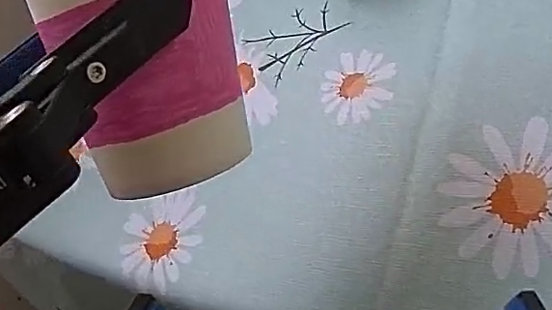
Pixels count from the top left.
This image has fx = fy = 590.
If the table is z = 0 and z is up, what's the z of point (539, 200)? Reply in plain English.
Point (539, 200) is 0.0 centimetres above the table.
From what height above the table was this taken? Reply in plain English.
The lens's height over the table is 20.7 centimetres.
